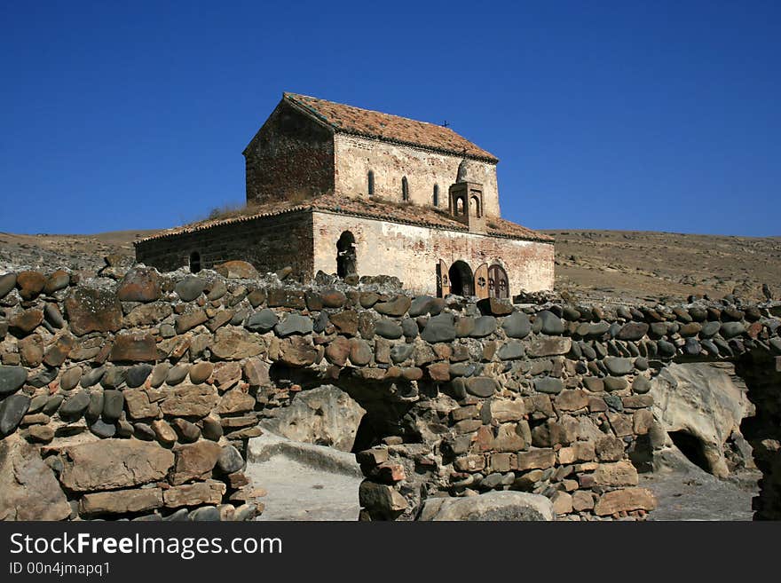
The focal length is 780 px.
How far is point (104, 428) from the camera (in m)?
4.84
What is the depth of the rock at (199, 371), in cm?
518.0
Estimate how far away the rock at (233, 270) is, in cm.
572.7
